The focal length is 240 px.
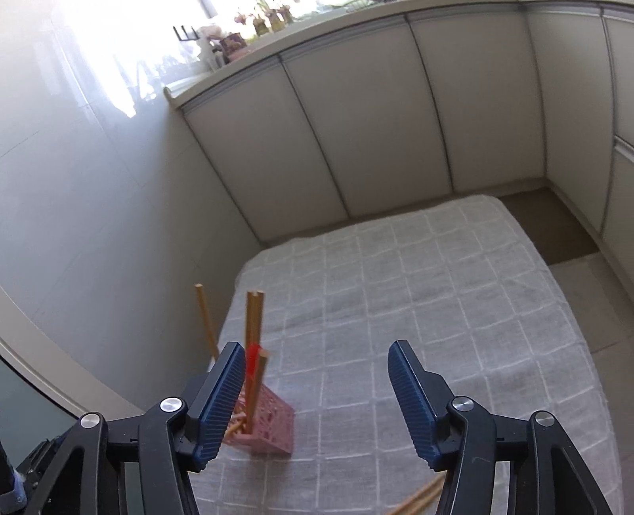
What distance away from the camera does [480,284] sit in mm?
329

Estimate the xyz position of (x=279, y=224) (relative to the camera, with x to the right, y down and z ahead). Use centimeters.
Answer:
(-14.2, -13.3, 108.0)

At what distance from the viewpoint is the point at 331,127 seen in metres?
0.811

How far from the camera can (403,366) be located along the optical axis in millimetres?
91

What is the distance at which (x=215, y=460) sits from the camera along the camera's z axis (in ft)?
0.898

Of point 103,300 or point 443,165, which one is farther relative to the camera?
point 443,165

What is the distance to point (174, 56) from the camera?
0.742 m

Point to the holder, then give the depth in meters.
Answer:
(269, 428), 0.241 meters

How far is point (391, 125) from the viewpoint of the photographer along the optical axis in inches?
30.94

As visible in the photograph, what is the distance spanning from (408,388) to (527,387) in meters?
0.253

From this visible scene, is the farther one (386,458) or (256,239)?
(256,239)

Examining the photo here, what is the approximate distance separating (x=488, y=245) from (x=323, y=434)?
0.361 metres

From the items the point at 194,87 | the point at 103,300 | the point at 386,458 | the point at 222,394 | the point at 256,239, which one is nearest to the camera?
the point at 222,394

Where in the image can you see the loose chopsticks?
(420, 497)

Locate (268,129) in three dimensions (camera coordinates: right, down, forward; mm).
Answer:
(-153, -429, 826)

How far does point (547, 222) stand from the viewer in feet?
2.184

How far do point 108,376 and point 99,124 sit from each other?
0.593 m

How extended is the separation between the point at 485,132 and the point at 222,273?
103.8 cm

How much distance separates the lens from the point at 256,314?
23.7 centimetres
